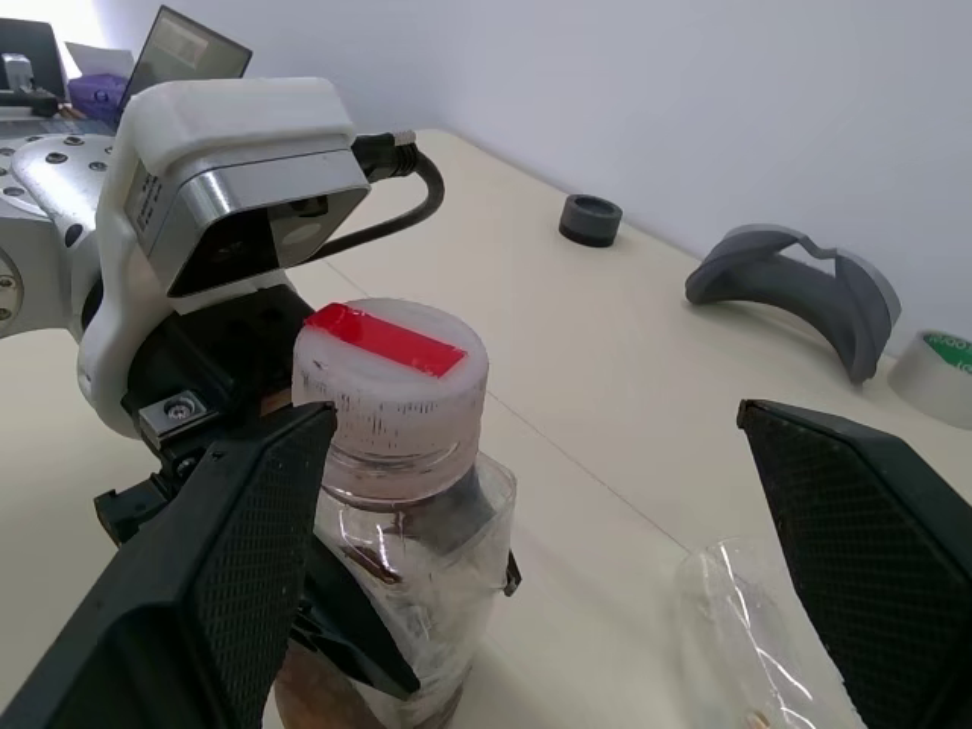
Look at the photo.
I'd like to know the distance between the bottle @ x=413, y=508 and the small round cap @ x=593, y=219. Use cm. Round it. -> 57
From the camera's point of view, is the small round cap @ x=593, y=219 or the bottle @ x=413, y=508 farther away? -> small round cap
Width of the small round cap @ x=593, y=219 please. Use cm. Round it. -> 6
